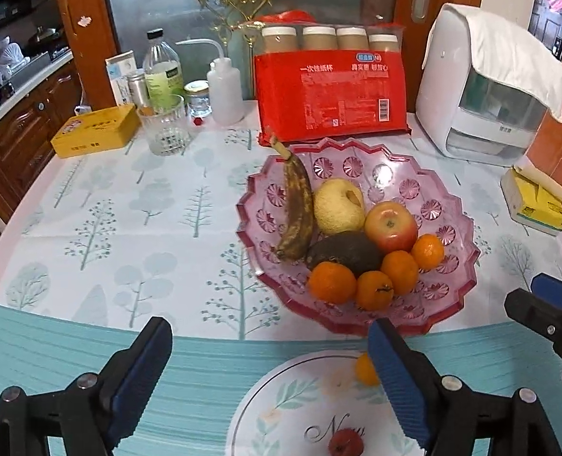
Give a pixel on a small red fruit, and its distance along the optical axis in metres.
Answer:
[345, 444], 0.200 metres

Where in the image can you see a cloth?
[511,51]

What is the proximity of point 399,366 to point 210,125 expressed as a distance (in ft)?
1.813

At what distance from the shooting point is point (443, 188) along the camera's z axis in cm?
34.8

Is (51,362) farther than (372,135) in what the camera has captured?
No

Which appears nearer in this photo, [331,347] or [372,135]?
[331,347]

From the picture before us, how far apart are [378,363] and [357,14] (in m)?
0.664

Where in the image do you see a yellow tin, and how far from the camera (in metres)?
[95,131], 0.472 metres

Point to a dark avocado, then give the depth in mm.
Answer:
[345,253], 294 mm

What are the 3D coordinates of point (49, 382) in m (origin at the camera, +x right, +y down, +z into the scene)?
(-0.271, 0.179, 0.230)

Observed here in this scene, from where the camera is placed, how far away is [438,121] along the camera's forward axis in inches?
18.61

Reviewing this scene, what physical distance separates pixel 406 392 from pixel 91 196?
1.660ft

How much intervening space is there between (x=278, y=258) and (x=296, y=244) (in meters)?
0.025

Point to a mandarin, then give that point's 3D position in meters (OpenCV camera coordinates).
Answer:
(365, 370), at (0.081, 0.133, 0.247)

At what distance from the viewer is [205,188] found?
1.405ft

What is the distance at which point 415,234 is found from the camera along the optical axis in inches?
12.46

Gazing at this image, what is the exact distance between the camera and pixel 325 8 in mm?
486

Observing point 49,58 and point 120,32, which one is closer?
point 120,32

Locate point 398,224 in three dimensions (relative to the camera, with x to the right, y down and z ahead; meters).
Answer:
(0.134, -0.005, 0.318)

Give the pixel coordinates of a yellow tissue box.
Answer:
(534, 202)

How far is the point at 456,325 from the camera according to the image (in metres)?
0.297

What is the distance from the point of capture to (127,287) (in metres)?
0.320

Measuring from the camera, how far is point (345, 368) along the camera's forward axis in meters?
0.271
